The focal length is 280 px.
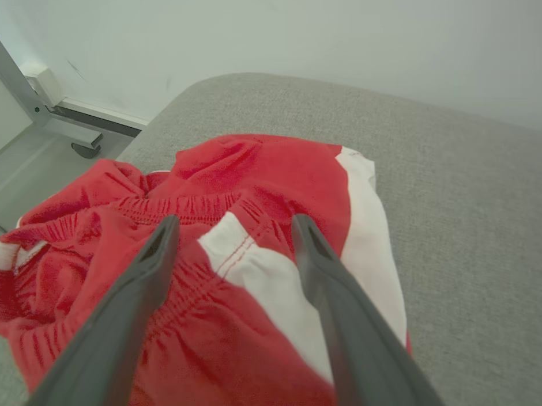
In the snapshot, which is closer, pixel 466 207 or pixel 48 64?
pixel 466 207

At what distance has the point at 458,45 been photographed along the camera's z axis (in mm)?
346

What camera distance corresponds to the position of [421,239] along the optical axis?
0.653 feet

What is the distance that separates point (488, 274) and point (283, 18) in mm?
364

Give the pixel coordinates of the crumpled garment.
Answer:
[233, 169]

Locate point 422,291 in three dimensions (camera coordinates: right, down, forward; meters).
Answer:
(0.088, 0.053, 0.172)

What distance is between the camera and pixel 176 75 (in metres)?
0.475

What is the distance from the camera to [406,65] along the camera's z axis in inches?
14.76

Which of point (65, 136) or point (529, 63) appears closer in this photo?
point (529, 63)

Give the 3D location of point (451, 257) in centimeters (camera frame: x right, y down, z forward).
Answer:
(11.5, 3.5, 19.1)

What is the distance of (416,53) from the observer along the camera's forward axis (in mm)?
364

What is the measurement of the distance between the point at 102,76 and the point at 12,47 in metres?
0.251

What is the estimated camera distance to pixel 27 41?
0.514 m

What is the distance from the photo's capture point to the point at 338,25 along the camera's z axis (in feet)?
1.197

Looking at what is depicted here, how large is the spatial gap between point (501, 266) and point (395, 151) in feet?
0.386

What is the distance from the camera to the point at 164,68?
1.547 feet

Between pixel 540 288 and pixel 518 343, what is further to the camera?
pixel 540 288

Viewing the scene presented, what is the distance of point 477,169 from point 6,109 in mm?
885
